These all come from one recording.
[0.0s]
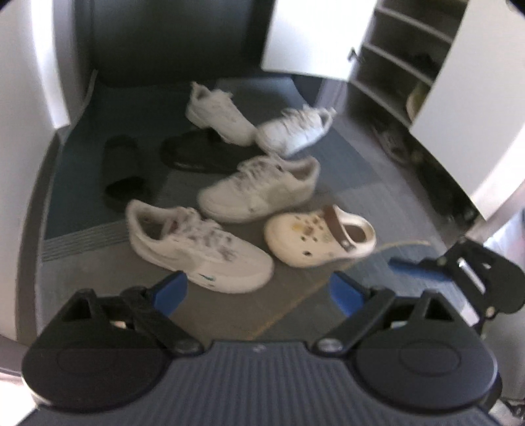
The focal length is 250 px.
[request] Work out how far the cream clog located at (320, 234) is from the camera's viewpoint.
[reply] Approximately 18.5 in.
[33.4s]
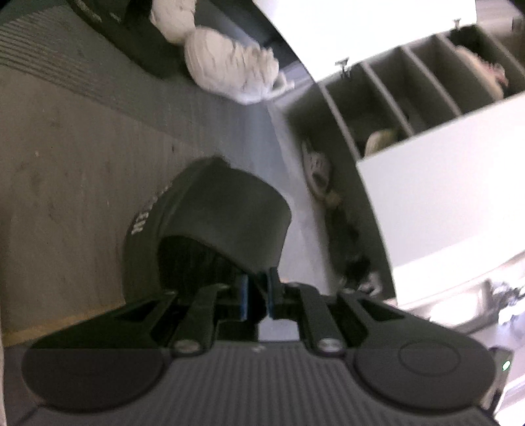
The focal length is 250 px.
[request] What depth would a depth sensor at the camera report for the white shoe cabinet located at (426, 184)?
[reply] Approximately 20.3 in.
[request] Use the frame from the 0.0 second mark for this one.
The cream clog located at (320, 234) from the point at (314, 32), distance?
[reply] Approximately 28.4 in.
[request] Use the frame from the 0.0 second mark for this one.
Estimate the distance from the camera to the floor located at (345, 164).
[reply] Approximately 30.1 in.
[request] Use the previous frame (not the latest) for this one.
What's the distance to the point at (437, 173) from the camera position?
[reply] Approximately 30.3 in.
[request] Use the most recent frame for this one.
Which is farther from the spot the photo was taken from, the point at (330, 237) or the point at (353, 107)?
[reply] The point at (353, 107).
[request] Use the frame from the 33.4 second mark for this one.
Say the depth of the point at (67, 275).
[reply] Approximately 5.2 in.
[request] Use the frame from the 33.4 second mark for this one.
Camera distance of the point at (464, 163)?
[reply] Approximately 18.0 in.
